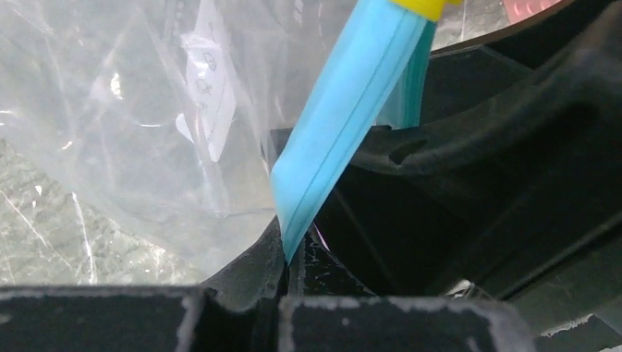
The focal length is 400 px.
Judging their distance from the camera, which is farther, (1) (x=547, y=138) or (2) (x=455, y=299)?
(1) (x=547, y=138)

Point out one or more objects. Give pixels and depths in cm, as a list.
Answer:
- bag [107, 87]: 28.0 cm
- zipper [336, 104]: 9.0 cm

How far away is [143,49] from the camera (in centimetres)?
27.3

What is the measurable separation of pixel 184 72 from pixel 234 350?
26.2cm

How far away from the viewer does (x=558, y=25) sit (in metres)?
0.110

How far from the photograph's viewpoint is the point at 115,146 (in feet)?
0.964

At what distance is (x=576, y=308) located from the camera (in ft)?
0.275

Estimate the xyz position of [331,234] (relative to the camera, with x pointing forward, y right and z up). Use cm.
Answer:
(12.3, 0.6, -1.8)

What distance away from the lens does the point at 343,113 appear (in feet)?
0.298

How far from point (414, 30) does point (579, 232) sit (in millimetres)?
47

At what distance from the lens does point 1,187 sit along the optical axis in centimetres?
29.9

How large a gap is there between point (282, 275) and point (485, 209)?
0.146 ft

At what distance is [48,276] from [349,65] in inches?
13.56

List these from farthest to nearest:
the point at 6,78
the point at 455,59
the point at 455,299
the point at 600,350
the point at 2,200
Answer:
the point at 600,350 → the point at 2,200 → the point at 6,78 → the point at 455,59 → the point at 455,299

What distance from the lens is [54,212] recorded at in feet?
1.009

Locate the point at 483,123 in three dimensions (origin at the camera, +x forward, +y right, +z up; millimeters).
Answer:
(68, 30, 9)

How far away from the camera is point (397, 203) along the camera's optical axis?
104mm

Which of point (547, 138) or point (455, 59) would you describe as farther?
point (455, 59)
